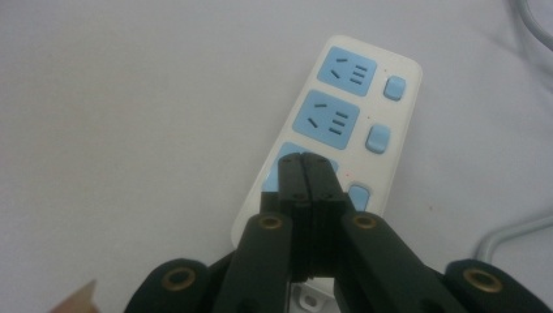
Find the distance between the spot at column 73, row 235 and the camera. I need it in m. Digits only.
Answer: 0.164
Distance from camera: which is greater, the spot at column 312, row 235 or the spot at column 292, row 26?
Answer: spot at column 292, row 26
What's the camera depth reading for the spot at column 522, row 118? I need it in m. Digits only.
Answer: 0.215
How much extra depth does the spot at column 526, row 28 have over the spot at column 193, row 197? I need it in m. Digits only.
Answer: 0.078
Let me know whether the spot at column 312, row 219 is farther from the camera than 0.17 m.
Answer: No.
